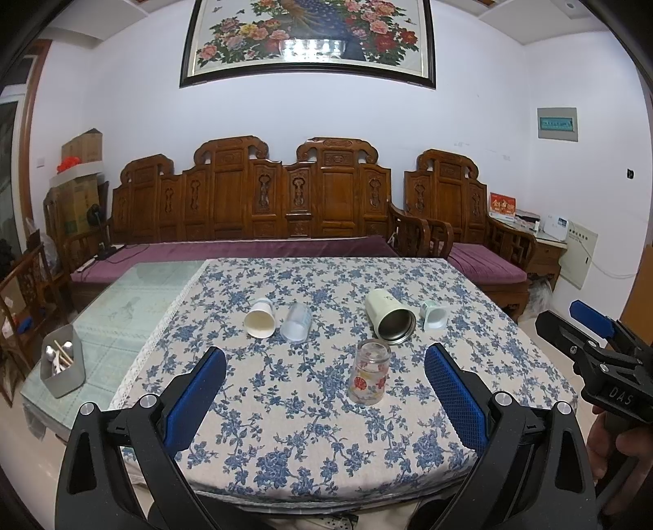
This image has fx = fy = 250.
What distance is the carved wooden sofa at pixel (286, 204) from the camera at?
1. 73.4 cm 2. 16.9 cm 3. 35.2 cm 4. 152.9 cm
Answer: 4
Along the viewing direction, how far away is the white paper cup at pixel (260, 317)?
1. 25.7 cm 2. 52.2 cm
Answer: 2
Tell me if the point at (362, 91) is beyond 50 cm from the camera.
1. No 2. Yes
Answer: 2
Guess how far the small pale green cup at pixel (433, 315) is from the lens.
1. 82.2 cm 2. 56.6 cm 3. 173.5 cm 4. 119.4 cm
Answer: 2
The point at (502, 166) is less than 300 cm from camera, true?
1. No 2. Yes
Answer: 2
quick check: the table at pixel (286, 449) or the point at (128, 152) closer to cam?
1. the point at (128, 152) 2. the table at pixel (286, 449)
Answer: 2
